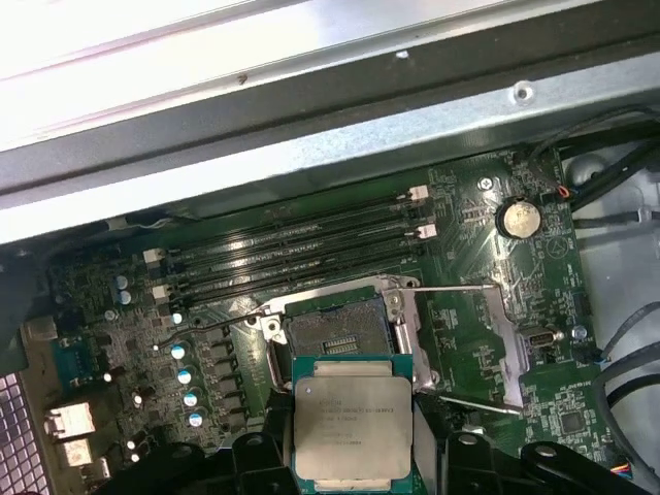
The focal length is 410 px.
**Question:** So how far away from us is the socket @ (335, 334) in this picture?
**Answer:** approximately 23.6 cm

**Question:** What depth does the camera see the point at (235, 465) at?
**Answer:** approximately 10.5 cm

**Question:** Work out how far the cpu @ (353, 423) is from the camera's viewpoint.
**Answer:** approximately 15.0 cm

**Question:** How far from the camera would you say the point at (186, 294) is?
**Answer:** approximately 23.7 cm

